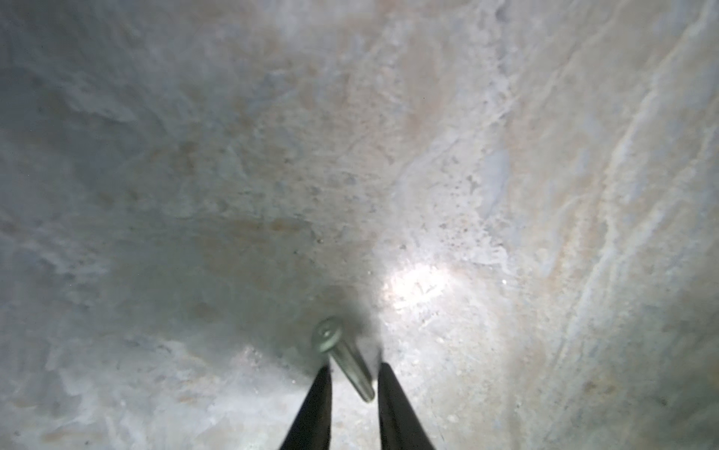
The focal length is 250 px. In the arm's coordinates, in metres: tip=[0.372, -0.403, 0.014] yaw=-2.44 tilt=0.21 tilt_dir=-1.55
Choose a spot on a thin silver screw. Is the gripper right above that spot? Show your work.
Thin silver screw: at (344, 360)
Spot straight below the gripper: (356, 369)
Error right in the image ≈ -0.005 m
Error up in the image ≈ 0.007 m
Image right, in the arm's axes = (cos(yaw), sin(yaw)) = (cos(-2.44), sin(-2.44)) = (-0.764, -0.645)
Image up, in the arm's axes = (-sin(yaw), cos(yaw)) = (0.645, -0.764)
Move = error right · image right + error up · image up = -0.005 · (-0.764, -0.645) + 0.007 · (0.645, -0.764) = (0.008, -0.002) m
New position = tip + move = (0.372, -0.403) + (0.008, -0.002) = (0.380, -0.405) m
Length of the move = √(0.008² + (-0.002)²) = 0.008 m
Lined up (within 0.02 m)? 0.008 < 0.02, so yes
